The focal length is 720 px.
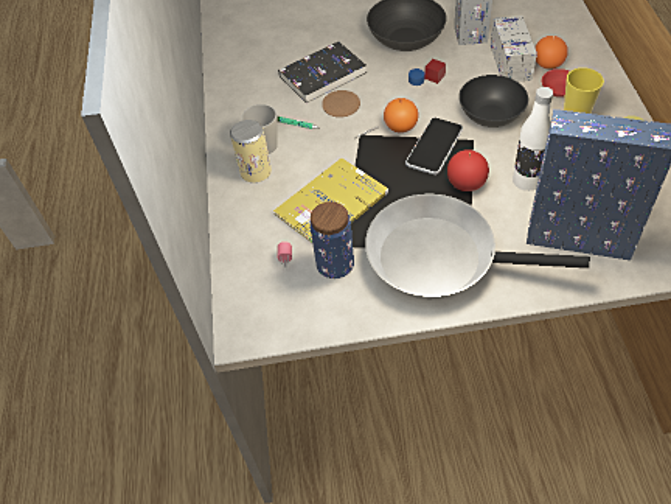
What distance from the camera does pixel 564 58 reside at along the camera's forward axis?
1633 mm

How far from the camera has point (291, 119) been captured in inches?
63.56

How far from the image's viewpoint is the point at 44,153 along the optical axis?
264.4 cm

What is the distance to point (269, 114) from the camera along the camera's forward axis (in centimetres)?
154.7

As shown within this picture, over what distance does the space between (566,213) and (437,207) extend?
25.2 cm

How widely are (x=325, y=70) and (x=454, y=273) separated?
63.0 cm

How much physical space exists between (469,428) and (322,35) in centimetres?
108.0

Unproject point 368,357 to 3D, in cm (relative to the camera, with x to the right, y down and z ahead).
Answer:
(9.5, 29.7, 204.3)

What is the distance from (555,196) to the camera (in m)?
1.25

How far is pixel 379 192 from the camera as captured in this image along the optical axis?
4.804 feet

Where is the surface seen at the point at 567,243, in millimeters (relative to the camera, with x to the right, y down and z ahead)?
(435, -16, 1339)

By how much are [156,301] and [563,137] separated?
4.737 ft

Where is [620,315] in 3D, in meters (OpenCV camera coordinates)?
(0.803, 0.177, 2.004)

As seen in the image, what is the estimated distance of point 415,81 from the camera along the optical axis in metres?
1.66

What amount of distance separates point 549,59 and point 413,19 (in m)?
0.37

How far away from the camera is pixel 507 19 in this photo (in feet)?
5.48

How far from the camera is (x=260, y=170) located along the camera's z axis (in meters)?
1.49
